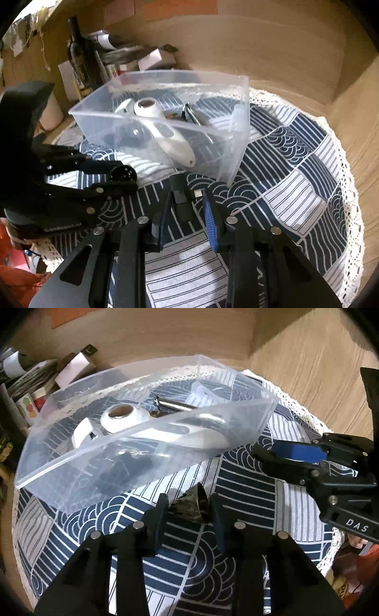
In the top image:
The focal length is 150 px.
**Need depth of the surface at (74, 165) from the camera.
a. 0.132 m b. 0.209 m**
a

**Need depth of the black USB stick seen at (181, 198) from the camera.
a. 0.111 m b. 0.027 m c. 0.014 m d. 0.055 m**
a

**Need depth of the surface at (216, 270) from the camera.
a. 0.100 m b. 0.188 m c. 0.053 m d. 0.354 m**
a

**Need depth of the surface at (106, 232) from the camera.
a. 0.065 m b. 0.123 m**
a

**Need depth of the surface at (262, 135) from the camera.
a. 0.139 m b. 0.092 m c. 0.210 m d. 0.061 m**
c

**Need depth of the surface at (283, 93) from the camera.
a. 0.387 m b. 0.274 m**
b

